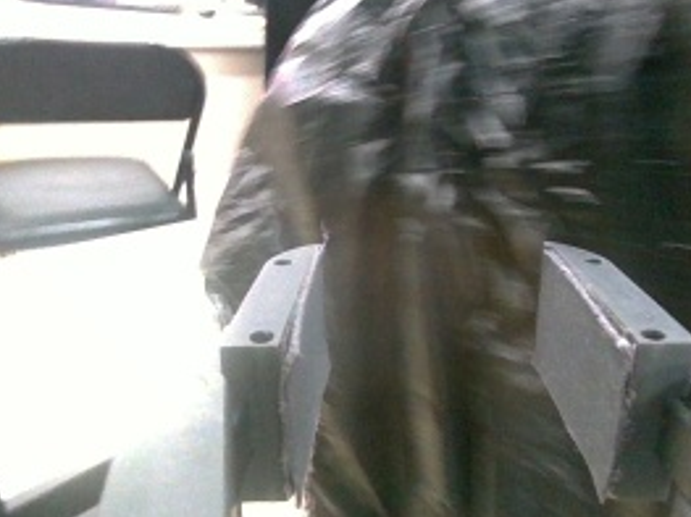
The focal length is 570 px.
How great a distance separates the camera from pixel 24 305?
0.467 m

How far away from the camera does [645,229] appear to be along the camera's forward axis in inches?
4.79

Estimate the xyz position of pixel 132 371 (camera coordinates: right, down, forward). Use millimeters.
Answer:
(-149, 80, 411)

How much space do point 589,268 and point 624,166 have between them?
0.140 ft

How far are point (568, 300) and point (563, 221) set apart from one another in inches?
1.68

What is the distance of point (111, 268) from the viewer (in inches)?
21.05

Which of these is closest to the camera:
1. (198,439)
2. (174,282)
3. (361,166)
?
(198,439)

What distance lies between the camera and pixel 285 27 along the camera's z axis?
1.557 meters

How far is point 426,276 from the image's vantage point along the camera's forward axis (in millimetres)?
132

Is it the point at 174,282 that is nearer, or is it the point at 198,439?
the point at 198,439

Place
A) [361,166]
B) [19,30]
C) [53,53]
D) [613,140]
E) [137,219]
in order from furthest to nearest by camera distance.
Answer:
[19,30] > [137,219] > [53,53] > [361,166] > [613,140]

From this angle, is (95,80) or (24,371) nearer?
(24,371)

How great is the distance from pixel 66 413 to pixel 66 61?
2.753 feet

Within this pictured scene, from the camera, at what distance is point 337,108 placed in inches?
6.08

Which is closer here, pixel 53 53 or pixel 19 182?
pixel 53 53

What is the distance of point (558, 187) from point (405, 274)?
0.134 ft

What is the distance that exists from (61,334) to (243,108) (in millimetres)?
1558

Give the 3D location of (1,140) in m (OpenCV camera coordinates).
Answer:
(-0.857, -0.296, 1.467)

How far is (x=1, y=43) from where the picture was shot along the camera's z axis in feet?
3.116

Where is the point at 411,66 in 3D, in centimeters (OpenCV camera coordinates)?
(1.8, -5.3, 15.5)

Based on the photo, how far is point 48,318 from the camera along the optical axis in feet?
1.489

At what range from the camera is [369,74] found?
15.6cm

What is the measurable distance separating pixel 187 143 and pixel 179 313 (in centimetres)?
88.5
